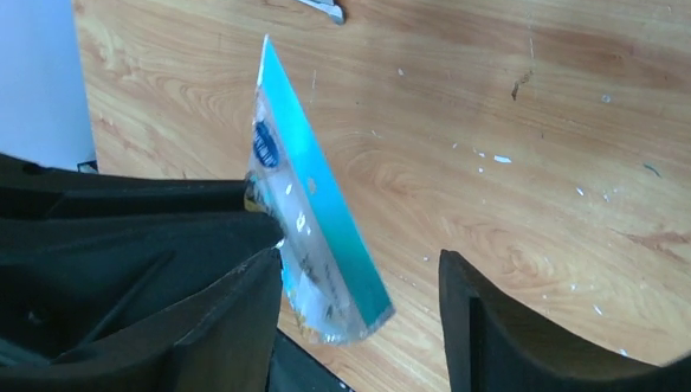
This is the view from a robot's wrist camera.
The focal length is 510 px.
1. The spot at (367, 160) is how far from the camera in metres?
roughly 0.297 metres
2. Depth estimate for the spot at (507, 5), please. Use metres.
roughly 0.209 metres
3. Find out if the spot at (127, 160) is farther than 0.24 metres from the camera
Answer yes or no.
yes
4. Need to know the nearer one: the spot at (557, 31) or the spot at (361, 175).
the spot at (557, 31)
